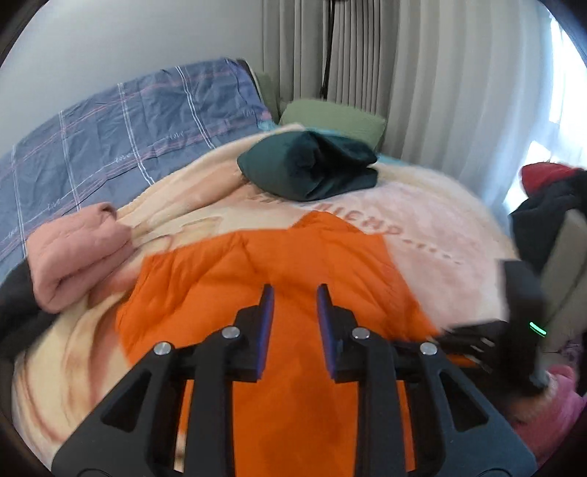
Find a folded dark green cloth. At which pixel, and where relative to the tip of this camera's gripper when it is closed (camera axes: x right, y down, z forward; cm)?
(308, 169), offset (2.7, -14.8, 25.8)

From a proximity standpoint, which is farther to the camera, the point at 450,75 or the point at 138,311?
the point at 450,75

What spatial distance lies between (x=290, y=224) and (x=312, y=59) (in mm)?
1171

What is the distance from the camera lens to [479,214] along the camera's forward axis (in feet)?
1.27

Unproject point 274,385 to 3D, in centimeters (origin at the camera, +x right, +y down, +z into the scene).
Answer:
(-1.5, 11.5, 14.3)

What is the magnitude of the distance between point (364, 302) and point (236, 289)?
11.5 centimetres

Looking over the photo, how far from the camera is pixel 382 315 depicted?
0.597 feet

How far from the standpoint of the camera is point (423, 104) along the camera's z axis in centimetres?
79.2

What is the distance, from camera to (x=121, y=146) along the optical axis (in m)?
0.66

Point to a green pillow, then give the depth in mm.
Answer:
(330, 117), 916 mm

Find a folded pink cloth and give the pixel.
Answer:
(77,257)

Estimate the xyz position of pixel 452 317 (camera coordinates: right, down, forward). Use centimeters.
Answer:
(19.3, 10.2, 21.0)

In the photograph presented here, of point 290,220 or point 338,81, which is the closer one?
point 290,220

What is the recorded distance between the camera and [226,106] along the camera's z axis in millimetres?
911

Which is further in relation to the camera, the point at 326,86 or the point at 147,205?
the point at 326,86

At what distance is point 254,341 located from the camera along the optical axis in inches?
2.85

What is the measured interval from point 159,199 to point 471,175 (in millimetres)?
1205

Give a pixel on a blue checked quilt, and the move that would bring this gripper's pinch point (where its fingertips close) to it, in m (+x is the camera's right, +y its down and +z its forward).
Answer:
[121,136], offset (-0.695, -0.428, 0.523)

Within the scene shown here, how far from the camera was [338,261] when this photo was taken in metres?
0.22

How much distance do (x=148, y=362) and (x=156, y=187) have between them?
0.62 meters

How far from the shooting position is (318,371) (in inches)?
5.85
